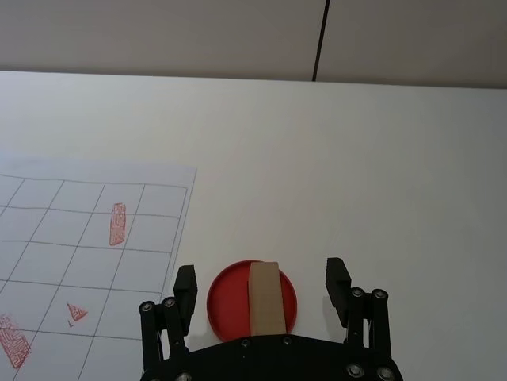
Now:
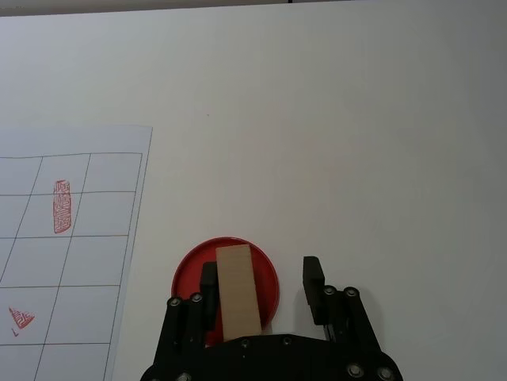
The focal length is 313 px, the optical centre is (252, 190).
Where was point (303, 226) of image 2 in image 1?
[318, 258]
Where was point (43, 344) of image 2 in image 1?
[93, 336]
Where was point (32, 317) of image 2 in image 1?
[86, 312]
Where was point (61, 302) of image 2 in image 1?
[111, 302]
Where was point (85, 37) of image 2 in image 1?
[148, 94]
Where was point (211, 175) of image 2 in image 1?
[243, 209]
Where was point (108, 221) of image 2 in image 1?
[155, 240]
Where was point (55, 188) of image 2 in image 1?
[113, 209]
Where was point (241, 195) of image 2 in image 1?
[267, 228]
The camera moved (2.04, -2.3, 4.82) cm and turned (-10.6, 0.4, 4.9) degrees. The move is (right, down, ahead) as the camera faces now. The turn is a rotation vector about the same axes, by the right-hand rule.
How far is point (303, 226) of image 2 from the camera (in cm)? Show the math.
Match in image 1: (318, 258)
Lens distortion: small
Corrected for the turn = (318, 258) rotated by (10.6, -0.4, -4.9) degrees = (317, 193)
Disparity in y = 193 − 226 = -33 px
Pixels from centre = 193 − 190 = 3 px
Depth = (focal length × move down − pixels from centre × move ahead) / disparity = (313 × (-2.3) − 3 × 4.82) / (-33) = (-719.9 − 14.46) / (-33) = -734.36 / (-33) = 22.3 cm
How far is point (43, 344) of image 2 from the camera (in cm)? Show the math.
Match in image 1: (93, 336)
Lens distortion: small
Corrected for the turn = (93, 336) rotated by (10.6, -0.4, -4.9) degrees = (111, 283)
Disparity in x = 111 − 43 = 68 px
Pixels from centre = 111 − 252 = -141 px
Depth = (focal length × move right − pixels from centre × move ahead) / disparity = (313 × 2.04 − (-141) × 4.82) / 68 = (638.52 − (-679.62)) / 68 = 1318.14 / 68 = 19.4 cm
